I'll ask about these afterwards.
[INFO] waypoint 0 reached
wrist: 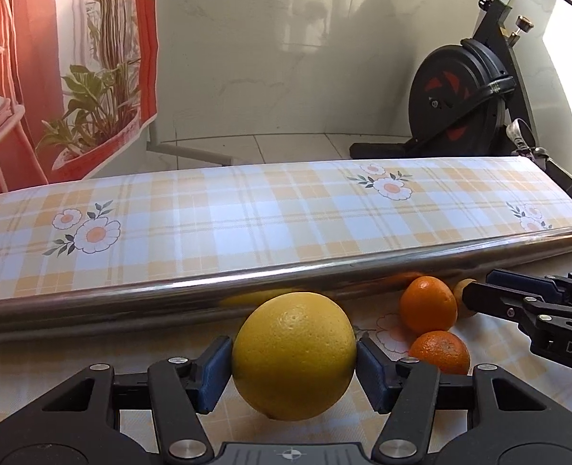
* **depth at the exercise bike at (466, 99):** 96 centimetres
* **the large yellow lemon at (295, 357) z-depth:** 12 centimetres
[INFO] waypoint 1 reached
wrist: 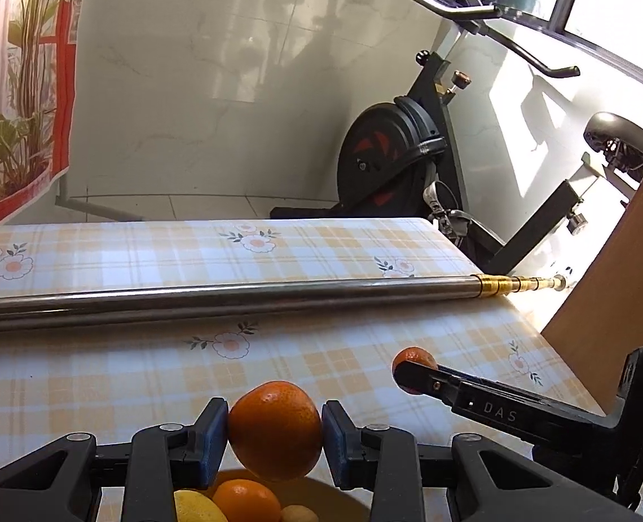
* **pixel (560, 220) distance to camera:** 82 centimetres
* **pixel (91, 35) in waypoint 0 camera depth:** 62 centimetres
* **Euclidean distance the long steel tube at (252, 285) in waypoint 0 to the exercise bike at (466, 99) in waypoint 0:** 106 centimetres
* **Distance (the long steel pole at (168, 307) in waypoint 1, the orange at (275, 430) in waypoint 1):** 24 centimetres
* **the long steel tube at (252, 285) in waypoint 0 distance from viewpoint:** 20 centimetres
